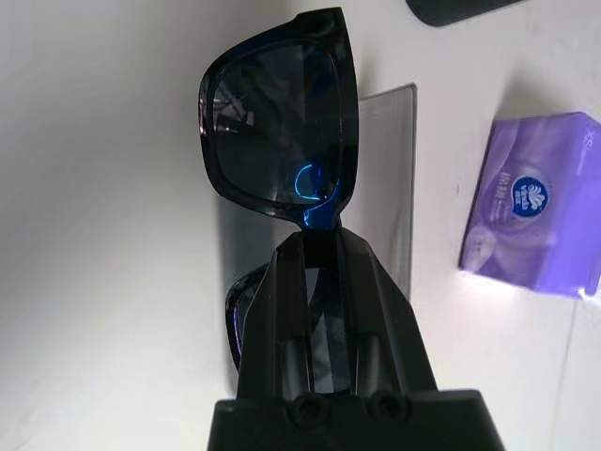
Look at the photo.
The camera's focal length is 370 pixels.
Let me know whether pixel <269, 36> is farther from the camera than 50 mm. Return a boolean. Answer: true
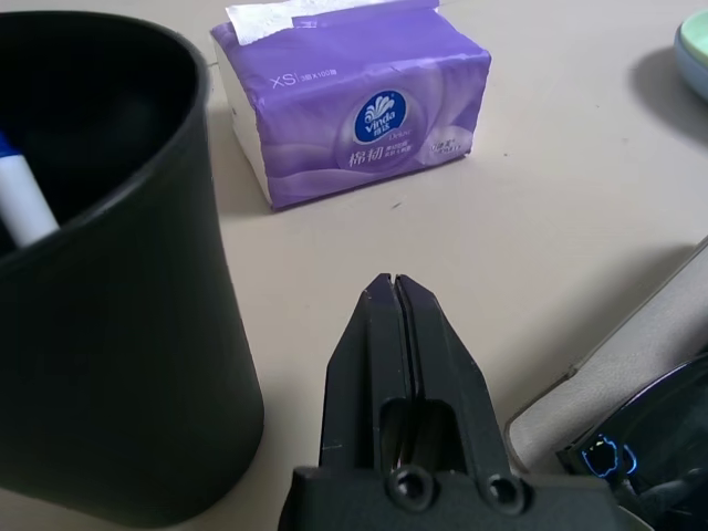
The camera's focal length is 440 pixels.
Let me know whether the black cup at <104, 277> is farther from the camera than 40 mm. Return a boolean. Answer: true
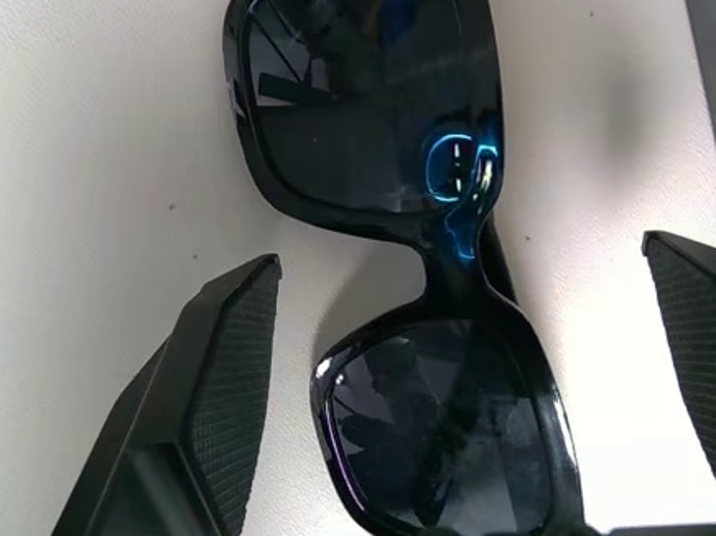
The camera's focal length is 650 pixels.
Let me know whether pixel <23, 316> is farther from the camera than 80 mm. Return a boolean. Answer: true
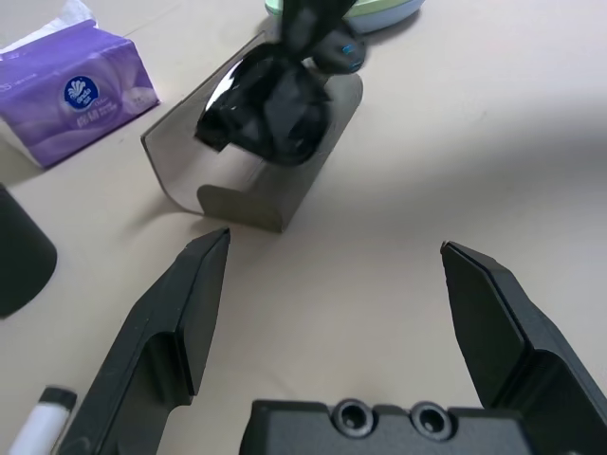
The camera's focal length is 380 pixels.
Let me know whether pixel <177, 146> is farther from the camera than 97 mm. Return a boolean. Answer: true
